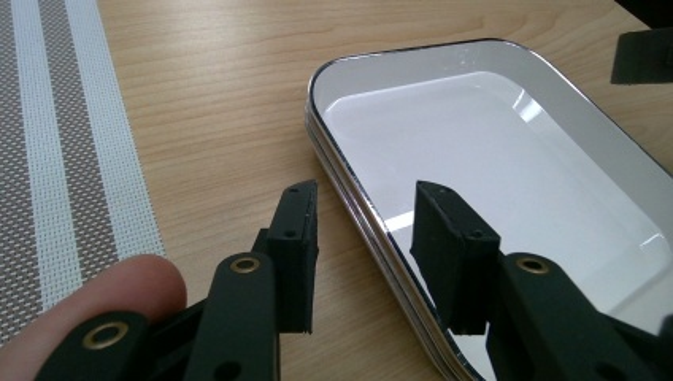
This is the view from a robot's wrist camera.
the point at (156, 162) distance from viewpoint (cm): 14.5
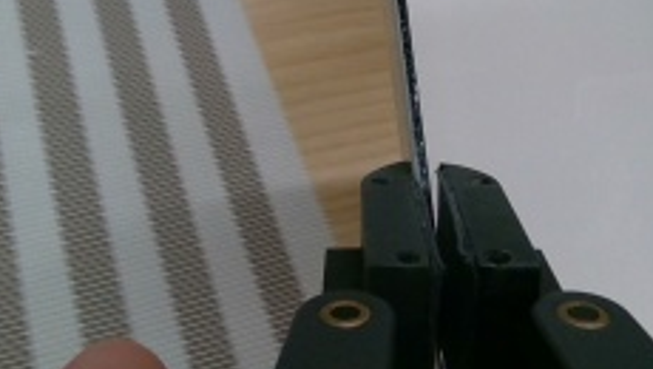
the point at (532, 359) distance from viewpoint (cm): 7.0
